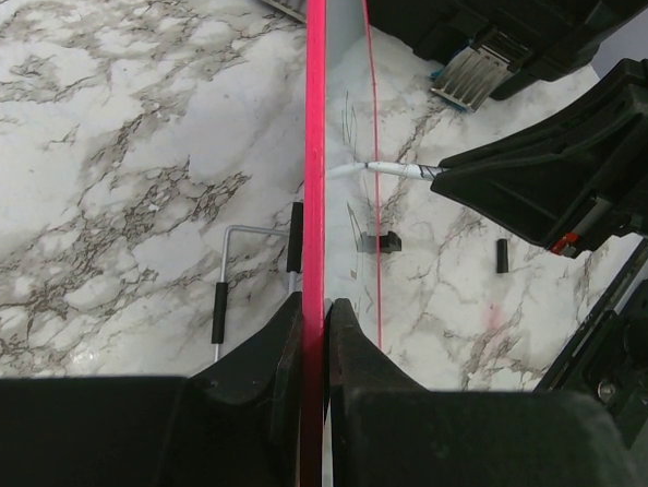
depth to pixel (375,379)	3.1 in
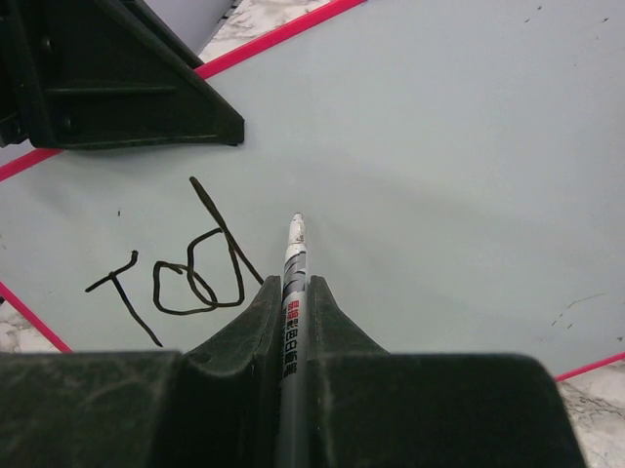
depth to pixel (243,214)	7.9 in
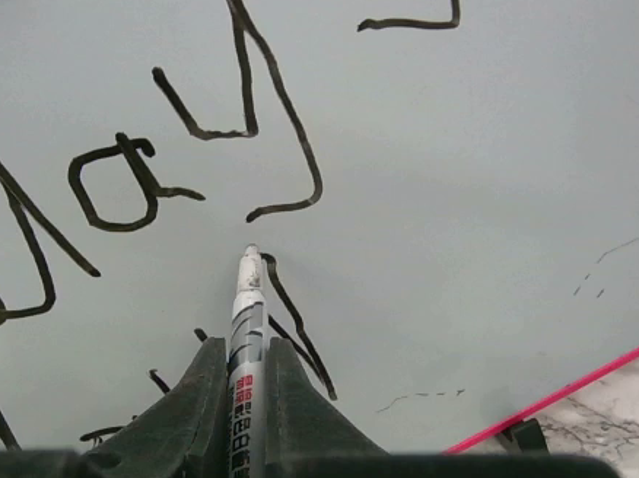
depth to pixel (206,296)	8.0 in
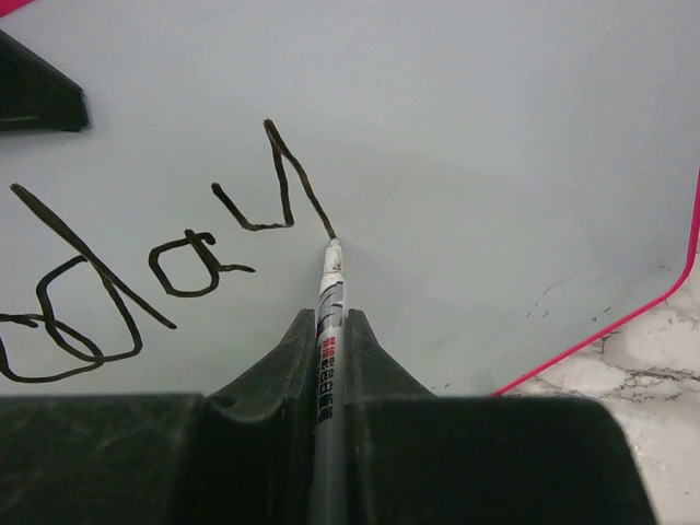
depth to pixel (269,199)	6.6 in
